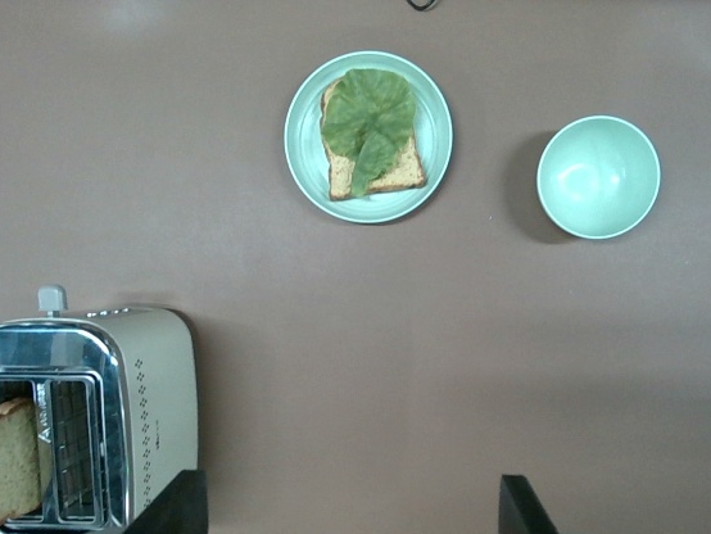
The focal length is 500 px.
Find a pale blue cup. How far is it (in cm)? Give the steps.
Location: (599, 167)
Opposite edges: (538, 177), (660, 177)
Apparent size = 660 - 538 = 122 px
Real size: about 13.1 cm
Distance = focal length * real size / apparent size = 500 * 13.1 / 122 = 53.7 cm
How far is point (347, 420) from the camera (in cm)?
64.1
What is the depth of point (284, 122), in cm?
61.0
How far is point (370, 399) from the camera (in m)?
0.64
